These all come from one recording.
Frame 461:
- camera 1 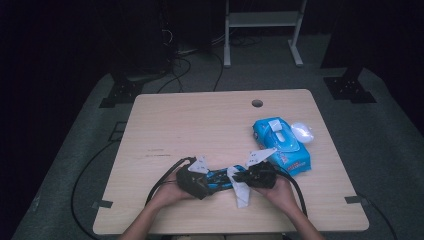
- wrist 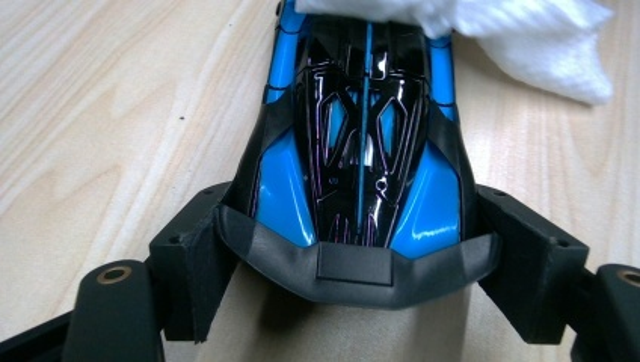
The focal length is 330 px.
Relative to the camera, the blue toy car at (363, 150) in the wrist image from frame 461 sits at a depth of 0.081 metres.
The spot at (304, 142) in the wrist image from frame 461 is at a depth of 0.084 metres.
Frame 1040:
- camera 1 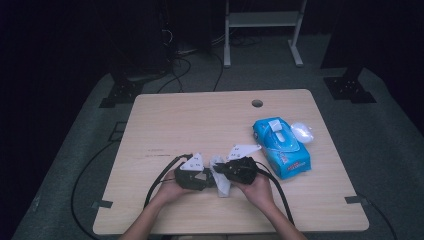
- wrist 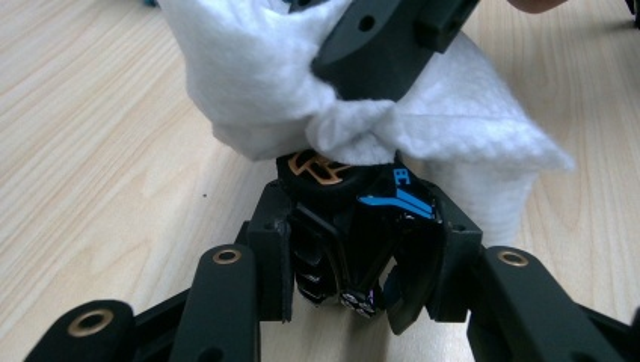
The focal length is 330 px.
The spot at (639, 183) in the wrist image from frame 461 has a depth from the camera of 0.119 metres.
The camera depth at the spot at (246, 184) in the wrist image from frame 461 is 0.082 metres.
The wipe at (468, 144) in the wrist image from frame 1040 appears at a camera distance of 0.068 metres.
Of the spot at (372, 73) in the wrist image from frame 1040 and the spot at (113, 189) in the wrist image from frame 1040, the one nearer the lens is the spot at (372, 73) in the wrist image from frame 1040.
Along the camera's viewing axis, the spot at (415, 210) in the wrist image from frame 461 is 0.077 metres out.
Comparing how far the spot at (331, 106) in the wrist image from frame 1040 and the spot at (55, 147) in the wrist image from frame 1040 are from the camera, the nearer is the spot at (331, 106) in the wrist image from frame 1040.
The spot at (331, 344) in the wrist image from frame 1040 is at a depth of 0.112 metres.
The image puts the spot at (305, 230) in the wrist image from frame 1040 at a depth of 0.077 metres.
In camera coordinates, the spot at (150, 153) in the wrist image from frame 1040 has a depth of 0.161 metres.
